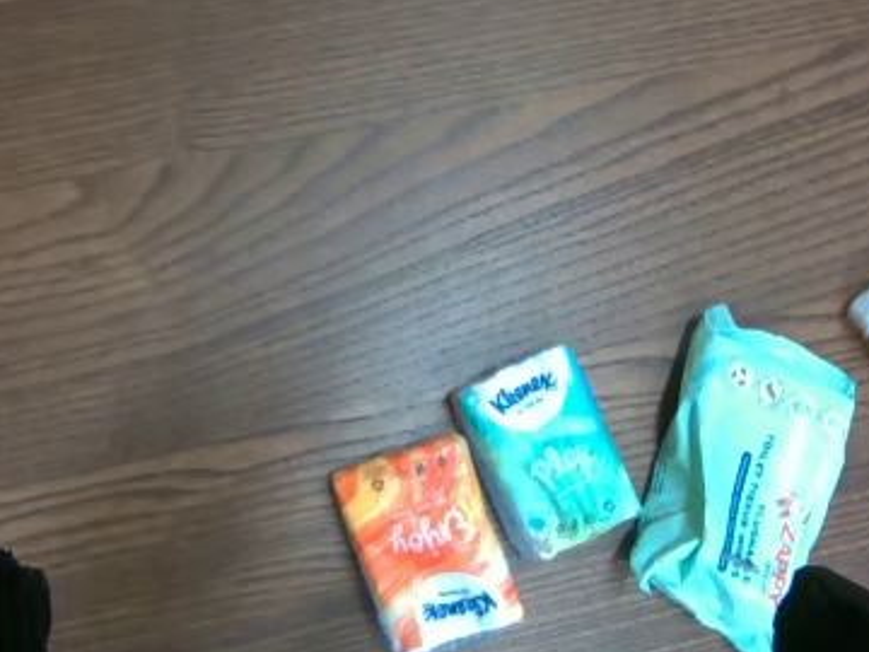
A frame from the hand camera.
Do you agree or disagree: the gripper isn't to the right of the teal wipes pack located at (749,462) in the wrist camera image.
agree
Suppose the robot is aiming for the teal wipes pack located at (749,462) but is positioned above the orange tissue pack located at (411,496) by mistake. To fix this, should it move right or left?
right
